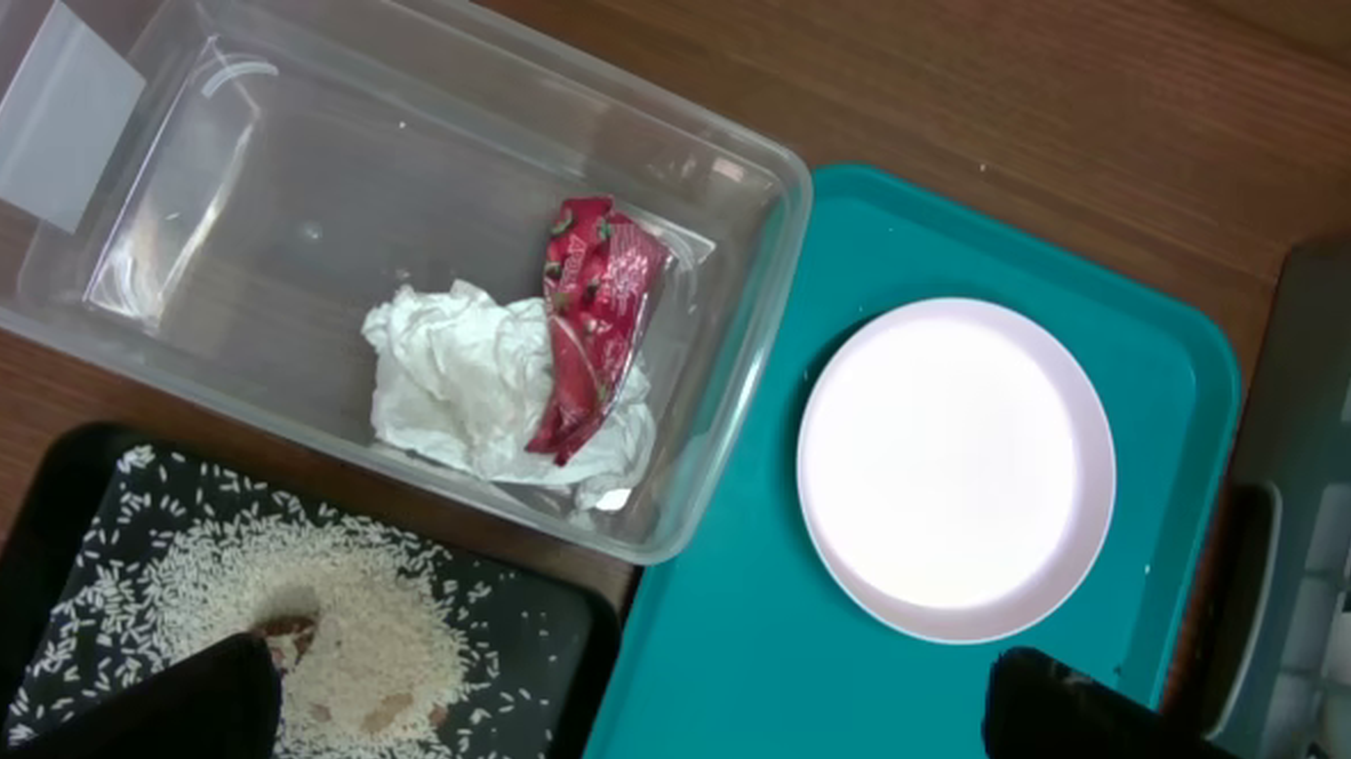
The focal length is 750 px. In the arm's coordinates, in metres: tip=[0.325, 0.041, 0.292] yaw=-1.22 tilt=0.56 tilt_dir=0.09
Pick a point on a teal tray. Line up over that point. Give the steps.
Teal tray: pixel (787, 716)
Where the gripper would land: (547, 536)
Gap right in the picture ≈ 0.133 m
Gap up in the picture ≈ -0.102 m
Picture right, in the arm's axes = (cos(yaw), sin(yaw)) = (cos(-1.22), sin(-1.22)) = (0.344, -0.939)
Picture up, in the arm's axes = (-sin(yaw), cos(yaw)) = (0.939, 0.344)
Move = gap right × picture right + gap up × picture up = 0.133 × (0.344, -0.939) + (-0.102) × (0.939, 0.344) = (-0.050, -0.160) m
Goal = tip + move = (0.325, 0.041) + (-0.050, -0.160) = (0.275, -0.119) m
Distance to move = √((-0.050)² + (-0.160)²) = 0.168 m
Lined up to begin with (within 0.02 m)? 0.168 ≥ 0.02, so no
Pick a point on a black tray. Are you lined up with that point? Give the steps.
Black tray: pixel (76, 490)
Where the gripper would land: (547, 536)
Gap right in the picture ≈ -0.222 m
Gap up in the picture ≈ 0.016 m
Picture right, in the arm's axes = (cos(yaw), sin(yaw)) = (cos(-1.22), sin(-1.22)) = (0.344, -0.939)
Picture up, in the arm's axes = (-sin(yaw), cos(yaw)) = (0.939, 0.344)
Move = gap right × picture right + gap up × picture up = -0.222 × (0.344, -0.939) + 0.016 × (0.939, 0.344) = (-0.061, 0.214) m
Goal = tip + move = (0.325, 0.041) + (-0.061, 0.214) = (0.264, 0.255) m
Distance to move = √((-0.061)² + 0.214²) = 0.223 m
Lined up (within 0.02 m)? 0.223 ≥ 0.02, so no
